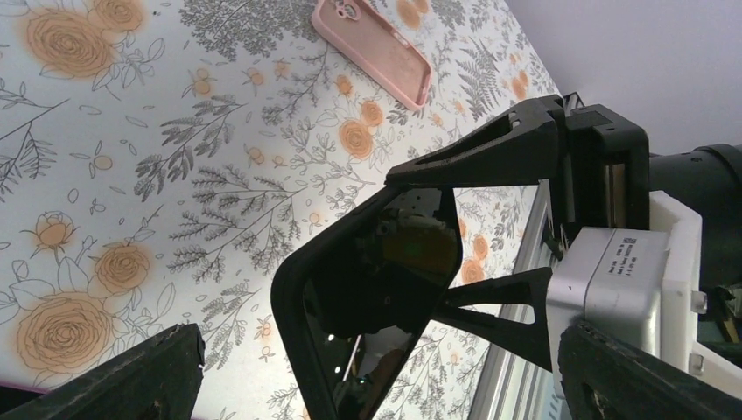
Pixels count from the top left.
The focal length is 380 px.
**Question:** where's the pink case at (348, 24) from the tool tip, lateral vertical and depth
[millimeters] A rough figure will do.
**Answer:** 32 mm to the left / 80 mm up / 367 mm forward.

